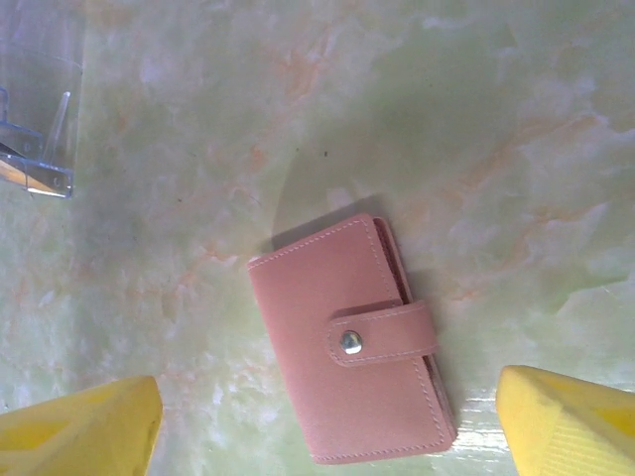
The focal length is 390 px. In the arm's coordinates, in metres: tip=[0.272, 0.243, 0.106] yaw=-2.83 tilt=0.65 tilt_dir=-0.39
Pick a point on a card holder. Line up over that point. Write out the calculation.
Card holder: at (353, 342)
Going straight down, the gripper lands at: (418, 320)
Error right in the image: about -0.026 m
Error up in the image: about -0.010 m
Image right, in the arm's axes = (cos(yaw), sin(yaw)) = (cos(-2.83), sin(-2.83)) = (-0.952, -0.307)
Image up, in the arm's axes = (-sin(yaw), cos(yaw)) = (0.307, -0.952)
Move = error right * image right + error up * image up = -0.026 * (-0.952, -0.307) + (-0.010) * (0.307, -0.952) = (0.022, 0.018) m
Target = tip + move = (0.272, 0.243) + (0.022, 0.018) = (0.294, 0.261) m
Distance to move = sqrt(0.022^2 + 0.018^2) = 0.028 m
Already lined up (within 0.02 m)? 0.028 >= 0.02, so no
